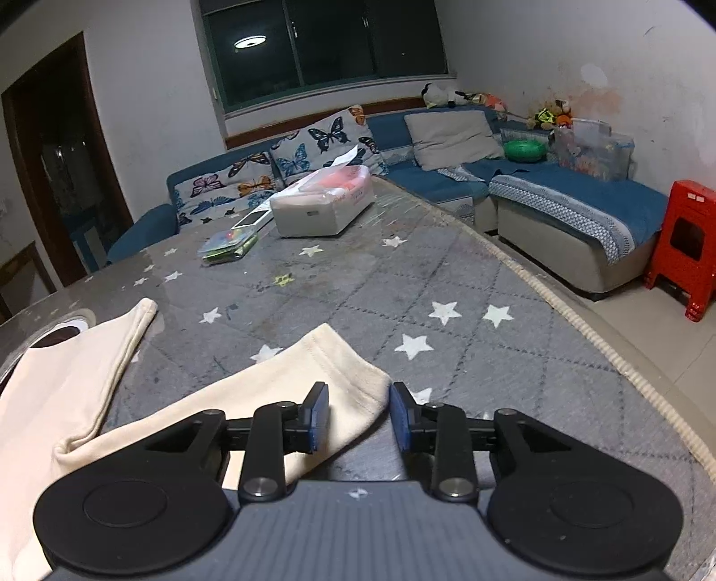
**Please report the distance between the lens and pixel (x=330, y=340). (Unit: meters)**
In this image, the depth of pixel (x=330, y=340) is roughly 0.186 meters.

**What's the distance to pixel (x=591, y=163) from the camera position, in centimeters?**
The estimated depth of pixel (x=591, y=163) from the camera is 129.4 centimeters.

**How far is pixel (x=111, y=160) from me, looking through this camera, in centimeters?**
In this image, the depth of pixel (x=111, y=160) is roughly 159.9 centimeters.

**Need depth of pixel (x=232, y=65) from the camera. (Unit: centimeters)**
The z-distance from the camera to pixel (x=232, y=65) is 203.8 centimeters.

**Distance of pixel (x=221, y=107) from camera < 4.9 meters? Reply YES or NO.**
YES

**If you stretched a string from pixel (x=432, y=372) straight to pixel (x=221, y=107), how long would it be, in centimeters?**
Pixel (x=221, y=107) lies at a distance from pixel (x=432, y=372) of about 259.9 centimeters.

